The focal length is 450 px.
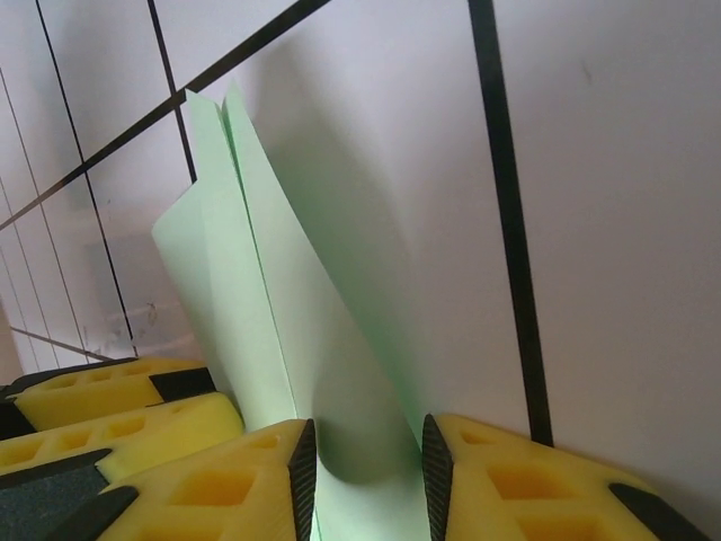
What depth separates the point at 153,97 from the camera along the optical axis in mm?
142

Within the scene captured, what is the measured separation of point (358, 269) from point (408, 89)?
1.50 inches

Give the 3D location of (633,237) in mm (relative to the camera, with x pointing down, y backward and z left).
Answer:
(-5, -60, -37)

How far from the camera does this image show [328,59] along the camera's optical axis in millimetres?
89

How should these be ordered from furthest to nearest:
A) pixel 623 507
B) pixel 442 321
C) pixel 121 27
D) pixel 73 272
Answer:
pixel 73 272
pixel 121 27
pixel 442 321
pixel 623 507

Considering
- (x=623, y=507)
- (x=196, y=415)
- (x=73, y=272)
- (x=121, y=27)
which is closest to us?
(x=623, y=507)

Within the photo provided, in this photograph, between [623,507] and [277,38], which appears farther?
[277,38]

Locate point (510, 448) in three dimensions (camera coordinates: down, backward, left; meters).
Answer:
(0.029, -0.073, -0.025)

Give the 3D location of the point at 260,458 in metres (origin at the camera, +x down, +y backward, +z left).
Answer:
(0.030, -0.072, 0.016)

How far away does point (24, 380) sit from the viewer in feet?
0.50

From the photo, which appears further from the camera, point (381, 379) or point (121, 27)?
point (121, 27)

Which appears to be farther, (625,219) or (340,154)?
(340,154)

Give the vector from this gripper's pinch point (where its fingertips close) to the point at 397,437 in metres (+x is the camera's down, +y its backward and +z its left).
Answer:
(0.002, -0.006, -0.006)

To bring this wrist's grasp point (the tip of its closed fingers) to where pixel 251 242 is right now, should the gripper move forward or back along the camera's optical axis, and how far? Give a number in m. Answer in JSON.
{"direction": "forward", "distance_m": 0.021}

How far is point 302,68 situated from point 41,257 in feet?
0.99

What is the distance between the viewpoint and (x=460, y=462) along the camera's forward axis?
2.76 inches

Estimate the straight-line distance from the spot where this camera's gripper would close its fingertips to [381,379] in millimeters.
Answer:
13

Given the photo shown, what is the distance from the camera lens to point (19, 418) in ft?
0.45

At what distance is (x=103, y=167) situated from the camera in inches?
7.39

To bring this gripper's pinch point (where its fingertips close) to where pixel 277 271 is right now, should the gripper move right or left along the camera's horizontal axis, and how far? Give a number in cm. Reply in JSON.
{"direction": "left", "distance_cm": 2.3}

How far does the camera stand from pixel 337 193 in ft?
0.32

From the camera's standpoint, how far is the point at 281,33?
9.7cm

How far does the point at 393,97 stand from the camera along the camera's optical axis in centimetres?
8.1

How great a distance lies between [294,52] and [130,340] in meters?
0.18

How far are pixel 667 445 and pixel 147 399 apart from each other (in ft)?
0.48

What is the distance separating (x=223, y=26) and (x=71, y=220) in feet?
0.59
